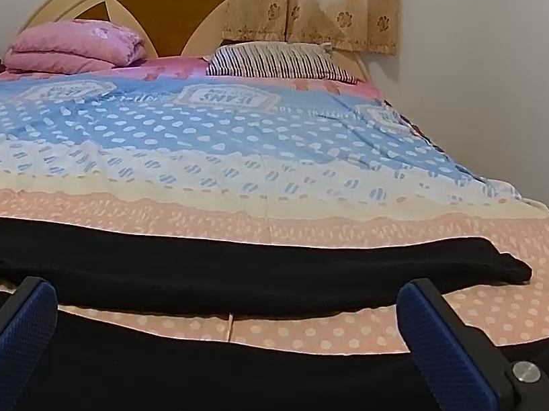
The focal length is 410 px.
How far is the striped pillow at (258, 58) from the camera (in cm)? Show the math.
True size ≈ 53.1 cm
Opposite edges: (212, 56), (337, 64)
Size in the image = √((337 - 212)² + (64 - 56)²) = 125 px
Distance = focal length × true size / size in the image = 410 × 53.1 / 125 = 174.2 cm
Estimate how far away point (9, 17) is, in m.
1.99
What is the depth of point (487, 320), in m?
0.30
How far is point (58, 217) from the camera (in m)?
0.54
